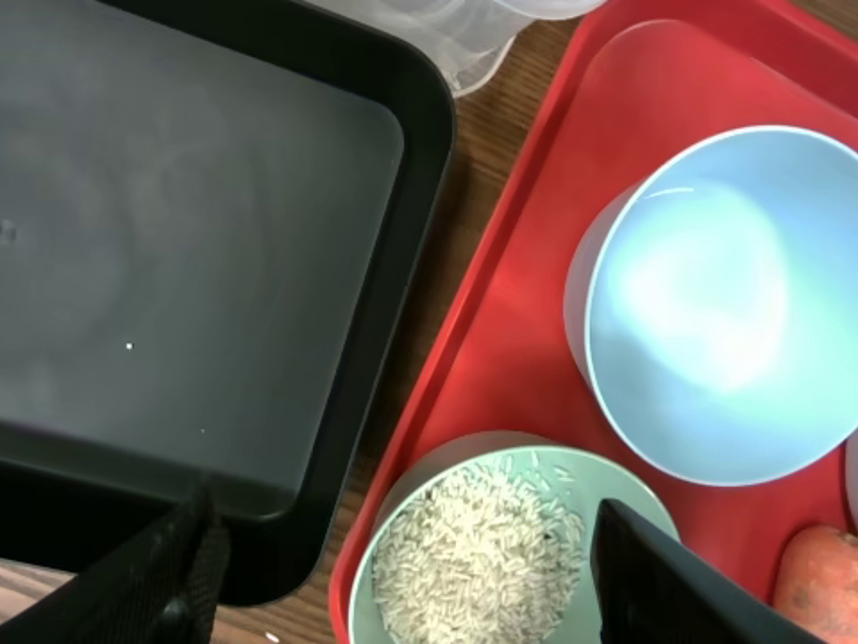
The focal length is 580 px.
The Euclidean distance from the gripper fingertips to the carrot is 24 centimeters.
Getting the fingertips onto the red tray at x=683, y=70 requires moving 11 centimeters to the right, 6 centimeters up and 17 centimeters forward.
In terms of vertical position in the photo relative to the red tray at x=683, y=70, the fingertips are further down.
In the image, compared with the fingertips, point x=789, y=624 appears lower.
